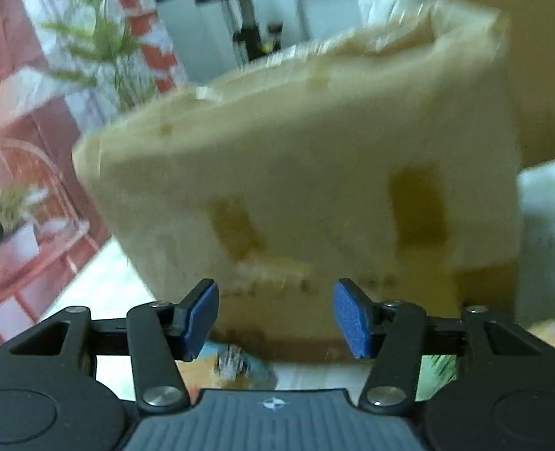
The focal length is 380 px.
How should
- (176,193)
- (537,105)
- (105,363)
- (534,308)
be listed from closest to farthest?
(176,193) < (534,308) < (105,363) < (537,105)

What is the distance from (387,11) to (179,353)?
0.760m

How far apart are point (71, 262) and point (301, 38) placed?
3.923ft

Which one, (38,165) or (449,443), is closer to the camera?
(449,443)

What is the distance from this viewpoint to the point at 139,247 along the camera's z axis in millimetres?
270

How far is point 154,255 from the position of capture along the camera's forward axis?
270mm

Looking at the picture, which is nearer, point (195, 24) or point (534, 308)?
point (534, 308)

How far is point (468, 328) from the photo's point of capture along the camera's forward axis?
80 millimetres

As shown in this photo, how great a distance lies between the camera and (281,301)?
0.869 ft

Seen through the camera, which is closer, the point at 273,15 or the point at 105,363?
the point at 105,363

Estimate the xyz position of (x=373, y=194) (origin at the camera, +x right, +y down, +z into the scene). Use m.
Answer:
(0.048, -0.015, 0.184)

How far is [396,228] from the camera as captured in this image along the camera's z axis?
0.196 m

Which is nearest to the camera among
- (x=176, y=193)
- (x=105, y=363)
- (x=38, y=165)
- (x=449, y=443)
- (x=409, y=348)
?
(x=449, y=443)

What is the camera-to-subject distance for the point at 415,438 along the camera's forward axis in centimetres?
4.8

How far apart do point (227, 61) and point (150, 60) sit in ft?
2.077

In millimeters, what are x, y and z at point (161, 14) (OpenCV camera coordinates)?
(-491, -887, 1378)

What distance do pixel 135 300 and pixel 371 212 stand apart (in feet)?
1.307

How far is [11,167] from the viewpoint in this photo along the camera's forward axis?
833mm

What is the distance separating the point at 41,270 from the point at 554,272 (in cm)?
114.1

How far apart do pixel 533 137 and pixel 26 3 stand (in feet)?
4.029

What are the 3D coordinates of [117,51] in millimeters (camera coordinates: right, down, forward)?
(-475, -506, 968)

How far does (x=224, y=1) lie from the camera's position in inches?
59.00

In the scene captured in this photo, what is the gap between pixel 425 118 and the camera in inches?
5.86
